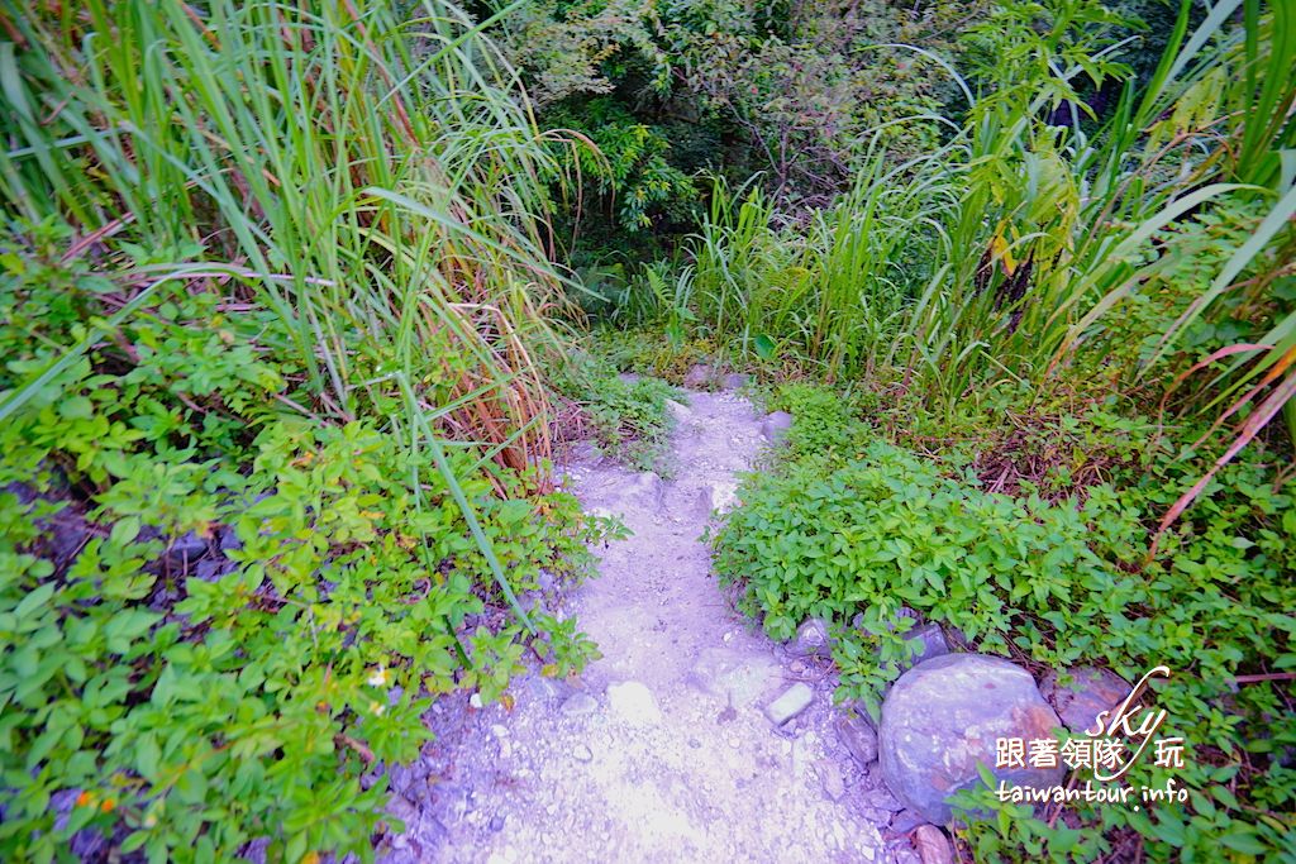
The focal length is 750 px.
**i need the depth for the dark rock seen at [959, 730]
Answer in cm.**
175.8

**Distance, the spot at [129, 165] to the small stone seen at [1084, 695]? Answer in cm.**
261.9

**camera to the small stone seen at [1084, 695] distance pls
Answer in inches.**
71.9

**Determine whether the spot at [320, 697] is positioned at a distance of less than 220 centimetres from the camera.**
yep

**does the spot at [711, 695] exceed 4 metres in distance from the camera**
nope

